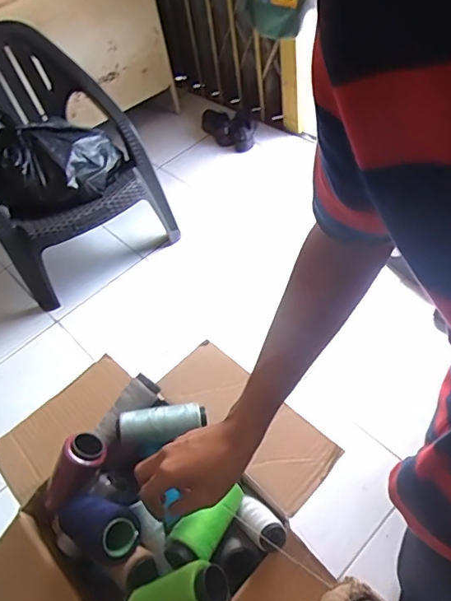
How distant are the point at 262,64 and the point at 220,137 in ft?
1.145

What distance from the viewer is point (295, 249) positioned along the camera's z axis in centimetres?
231.7

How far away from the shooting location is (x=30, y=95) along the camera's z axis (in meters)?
1.727

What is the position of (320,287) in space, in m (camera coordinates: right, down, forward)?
(0.086, -0.011, 0.425)

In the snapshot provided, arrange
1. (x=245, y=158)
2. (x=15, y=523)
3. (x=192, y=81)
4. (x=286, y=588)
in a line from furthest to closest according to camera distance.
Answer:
1. (x=192, y=81)
2. (x=245, y=158)
3. (x=15, y=523)
4. (x=286, y=588)

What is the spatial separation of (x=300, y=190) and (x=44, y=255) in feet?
4.151

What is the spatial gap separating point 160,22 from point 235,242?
103.1cm

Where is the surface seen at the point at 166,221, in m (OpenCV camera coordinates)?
(-0.217, -0.295, 1.770)

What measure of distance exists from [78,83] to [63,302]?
0.878 metres

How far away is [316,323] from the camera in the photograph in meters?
0.432

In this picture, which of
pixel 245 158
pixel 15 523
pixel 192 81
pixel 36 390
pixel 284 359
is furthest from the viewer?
pixel 192 81

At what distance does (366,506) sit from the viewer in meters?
1.183

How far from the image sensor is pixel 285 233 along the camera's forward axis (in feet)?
7.467

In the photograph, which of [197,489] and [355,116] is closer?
[355,116]

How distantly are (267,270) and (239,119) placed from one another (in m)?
0.705

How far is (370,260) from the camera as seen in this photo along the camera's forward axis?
0.415 meters

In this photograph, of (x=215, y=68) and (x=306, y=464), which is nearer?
(x=306, y=464)

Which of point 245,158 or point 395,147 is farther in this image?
point 245,158

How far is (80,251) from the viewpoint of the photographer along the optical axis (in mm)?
1570

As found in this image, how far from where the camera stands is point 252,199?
2214mm

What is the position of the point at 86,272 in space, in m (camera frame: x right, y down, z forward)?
(-0.489, -0.096, 1.678)

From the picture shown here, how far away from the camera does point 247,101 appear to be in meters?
2.184

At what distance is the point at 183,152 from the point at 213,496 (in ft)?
6.190
